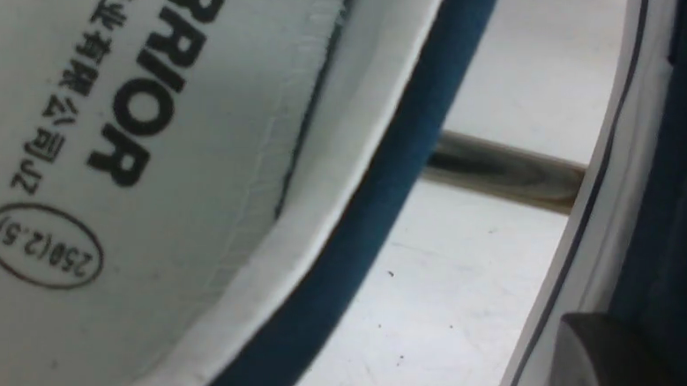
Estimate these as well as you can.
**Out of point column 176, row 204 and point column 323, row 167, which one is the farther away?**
point column 176, row 204

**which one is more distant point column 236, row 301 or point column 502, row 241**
point column 502, row 241

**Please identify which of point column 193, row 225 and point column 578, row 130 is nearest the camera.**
point column 193, row 225

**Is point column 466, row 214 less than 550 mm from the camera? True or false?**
true

